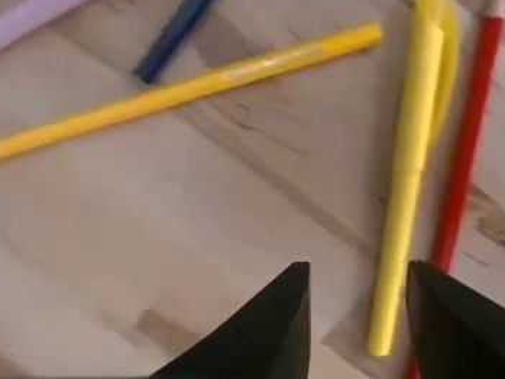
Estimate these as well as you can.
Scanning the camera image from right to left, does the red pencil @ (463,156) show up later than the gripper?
no
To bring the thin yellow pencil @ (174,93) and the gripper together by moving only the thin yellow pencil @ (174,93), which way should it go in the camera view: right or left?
right
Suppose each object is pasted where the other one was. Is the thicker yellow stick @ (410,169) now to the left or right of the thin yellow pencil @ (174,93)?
left
